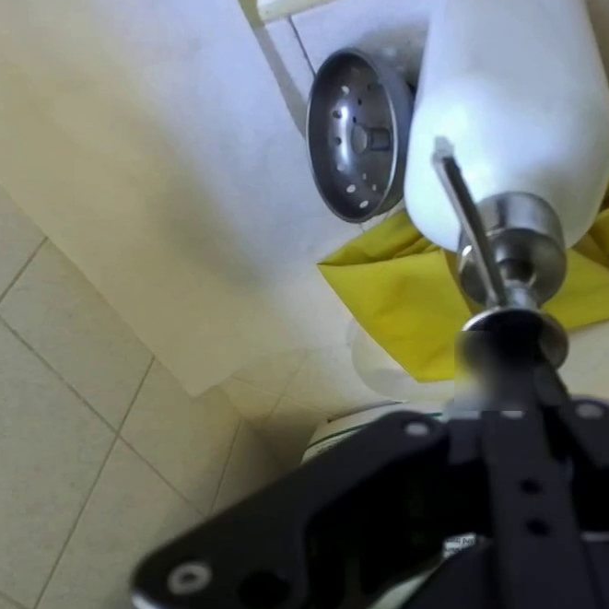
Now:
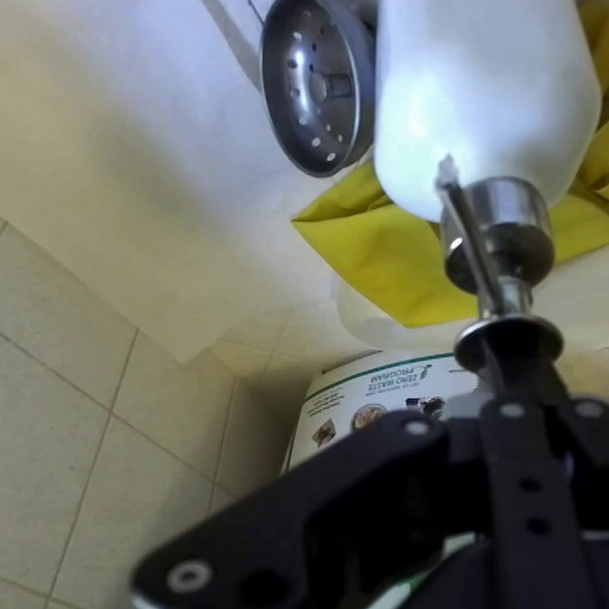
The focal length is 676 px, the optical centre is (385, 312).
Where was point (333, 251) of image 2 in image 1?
[354, 296]
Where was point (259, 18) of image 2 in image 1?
[312, 70]
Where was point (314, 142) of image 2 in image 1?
[349, 188]
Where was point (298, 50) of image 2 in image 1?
[344, 103]
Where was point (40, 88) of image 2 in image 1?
[98, 115]
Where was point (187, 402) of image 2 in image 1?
[192, 435]
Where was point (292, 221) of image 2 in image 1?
[318, 264]
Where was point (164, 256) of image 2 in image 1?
[190, 287]
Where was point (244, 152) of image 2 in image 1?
[281, 194]
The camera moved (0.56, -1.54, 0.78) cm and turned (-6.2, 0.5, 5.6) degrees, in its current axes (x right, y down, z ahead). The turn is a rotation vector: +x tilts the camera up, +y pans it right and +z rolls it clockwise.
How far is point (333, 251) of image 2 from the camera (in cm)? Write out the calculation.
In image 1: (354, 296)
Lens distortion: small
Without the rotation = (354, 296) rotated by (6.2, -0.5, -5.6) degrees = (343, 226)
Disparity in y = 226 - 251 = -25 px
Pixels from centre = 226 - 312 = -86 px
Depth = (focal length · move down - pixels from centre · move ahead) / disparity = (676 · (-1.54) - (-86) · 0.78) / (-25) = (-1041.04 - (-67.08)) / (-25) = -973.96 / (-25) = 39.0 cm
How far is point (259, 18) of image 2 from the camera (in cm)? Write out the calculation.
In image 1: (312, 70)
Lens distortion: small
Without the rotation = (312, 70) rotated by (6.2, -0.5, -5.6) degrees = (274, -7)
Disparity in y = -7 - 18 = -25 px
Pixels from centre = -7 - 312 = -319 px
Depth = (focal length · move down - pixels from centre · move ahead) / disparity = (676 · (-1.54) - (-319) · 0.78) / (-25) = (-1041.04 - (-248.82)) / (-25) = -792.22 / (-25) = 31.7 cm
